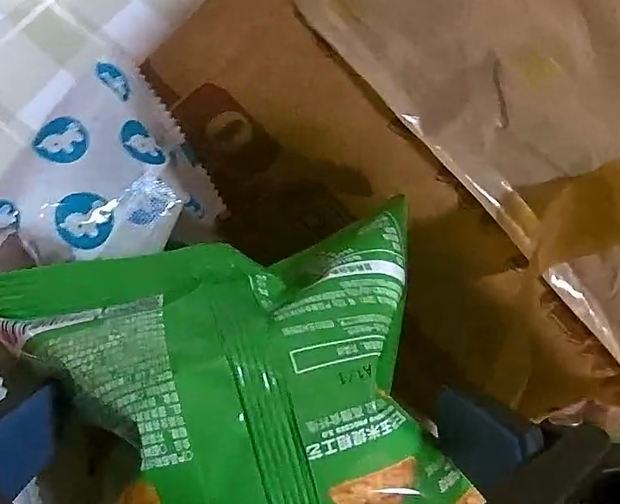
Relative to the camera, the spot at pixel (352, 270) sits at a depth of 6.1 inches.
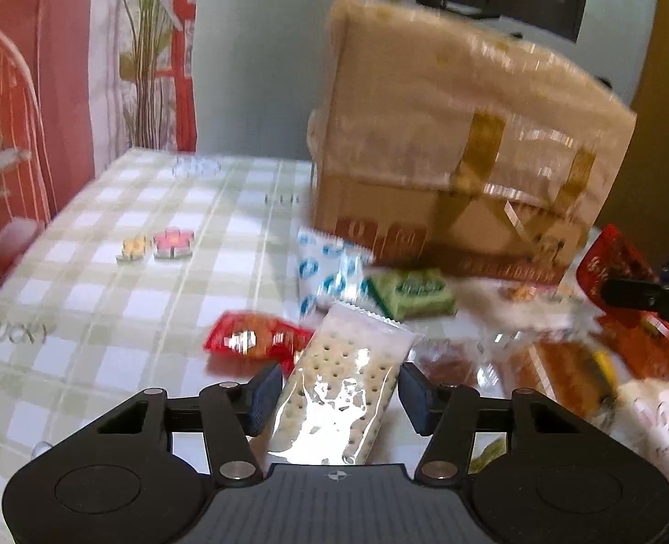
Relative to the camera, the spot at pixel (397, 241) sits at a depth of 11.6 inches.
